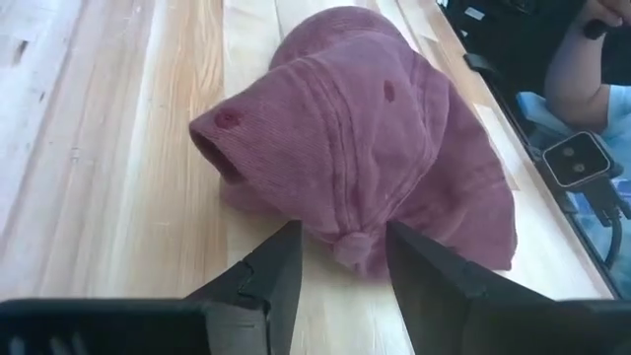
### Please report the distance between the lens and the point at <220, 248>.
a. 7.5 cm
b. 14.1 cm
b

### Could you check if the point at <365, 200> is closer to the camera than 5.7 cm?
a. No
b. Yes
a

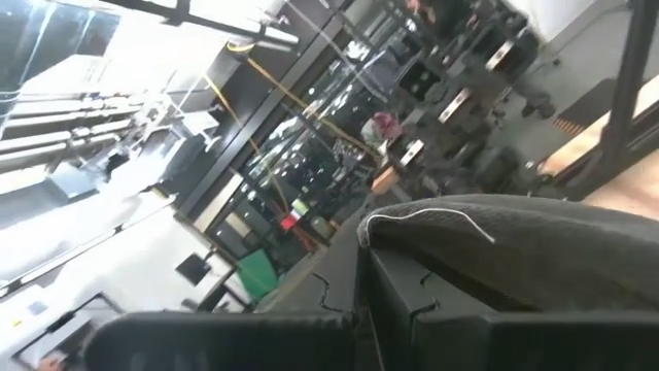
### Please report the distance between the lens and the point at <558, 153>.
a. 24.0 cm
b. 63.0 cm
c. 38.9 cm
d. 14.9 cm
b

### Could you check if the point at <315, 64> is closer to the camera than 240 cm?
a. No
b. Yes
a

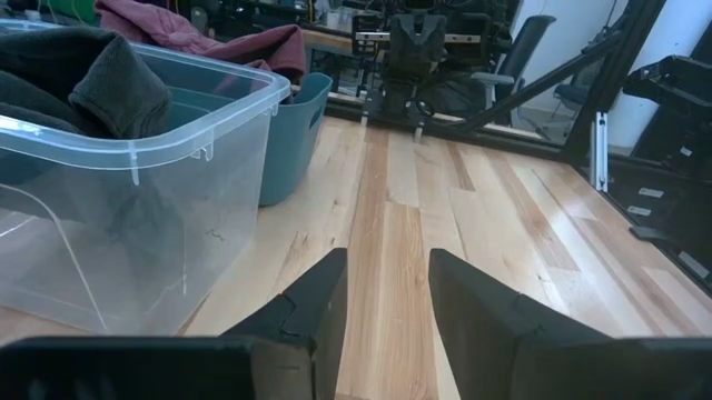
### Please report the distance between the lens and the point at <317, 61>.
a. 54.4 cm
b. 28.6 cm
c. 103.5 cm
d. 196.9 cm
d

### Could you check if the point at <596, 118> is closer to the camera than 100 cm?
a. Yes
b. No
a

